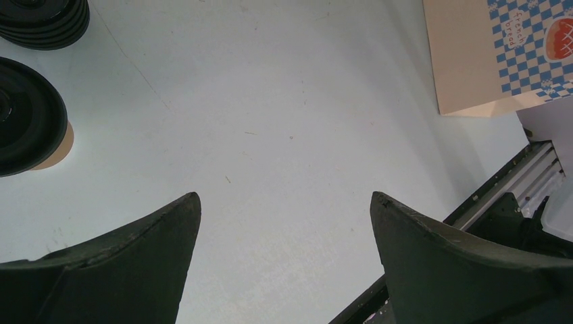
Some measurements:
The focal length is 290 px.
Q1. What is the distance between point (21,57) and the black lid @ (23,115), measured point to point in cm? Format: JSON
A1. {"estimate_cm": 14.1}

Q2. Camera-wise, the black lid @ (23,115) or point (21,57), which is closer? Format: JSON
A2. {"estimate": "black lid @ (23,115)"}

Q3. What's the camera depth reading for point (204,127) in cm? Format: JSON
A3. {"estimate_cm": 35.8}

Q4. Measure how much further back point (312,238) is relative to point (61,207). [cm] Format: JSON
A4. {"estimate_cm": 10.9}

Q5. What distance is point (402,306) from the camera at in cm? Format: JSON
A5. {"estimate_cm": 10.9}

